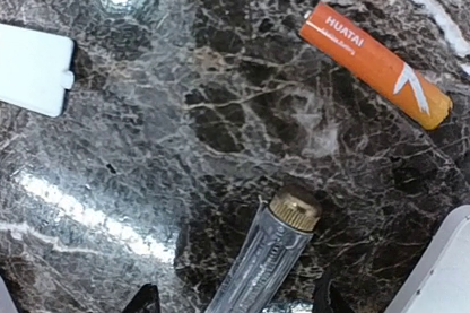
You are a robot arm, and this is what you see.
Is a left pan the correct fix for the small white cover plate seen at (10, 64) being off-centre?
yes
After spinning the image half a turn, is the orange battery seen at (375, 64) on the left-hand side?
yes
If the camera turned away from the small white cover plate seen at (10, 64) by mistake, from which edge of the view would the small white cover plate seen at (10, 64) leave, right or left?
left
